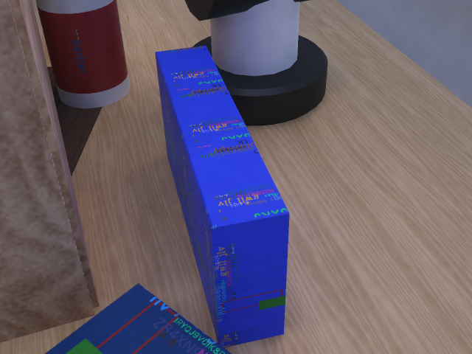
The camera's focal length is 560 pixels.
Query: Can you measure the box at pixel (224,199) to the spot at (464,299), in cm? Answer in a sentence.
Result: The distance is about 16.3cm.
Query: what is distance of the box at pixel (224,199) to the camera
Give it in cm. Tell me briefly.
Result: Roughly 26.3cm from the viewpoint.
Query: camera to the spot at (16,181) distance pls
Give it in cm. Tell me briefly.
Result: 25.5cm or so.
Query: is the camera less than 70cm away from the spot at (464,299)
Return a boolean.
Result: True
Query: Range to the spot at (76,237), in cm? Tell me briefly.
Result: Estimated at 29.4cm.
